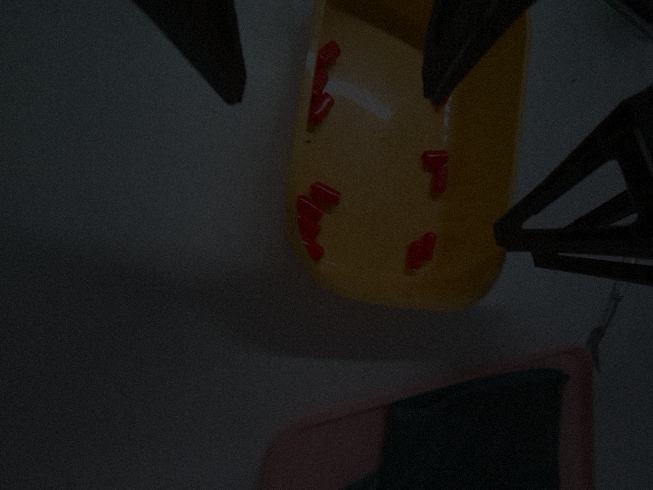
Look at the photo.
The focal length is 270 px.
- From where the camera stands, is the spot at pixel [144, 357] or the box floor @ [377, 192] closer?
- The spot at pixel [144, 357].
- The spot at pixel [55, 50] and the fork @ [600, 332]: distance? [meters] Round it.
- 0.57 m.
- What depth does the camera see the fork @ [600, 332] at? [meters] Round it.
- 0.33 m.
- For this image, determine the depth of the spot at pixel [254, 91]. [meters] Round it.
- 0.20 m.
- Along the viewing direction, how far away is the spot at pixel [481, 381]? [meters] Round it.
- 0.26 m.
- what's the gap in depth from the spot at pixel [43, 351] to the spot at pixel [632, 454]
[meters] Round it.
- 0.19 m.
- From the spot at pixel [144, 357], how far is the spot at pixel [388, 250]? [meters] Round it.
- 0.19 m.
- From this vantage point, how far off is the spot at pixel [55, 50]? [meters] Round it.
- 0.17 m.
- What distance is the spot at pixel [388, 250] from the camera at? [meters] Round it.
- 0.23 m.
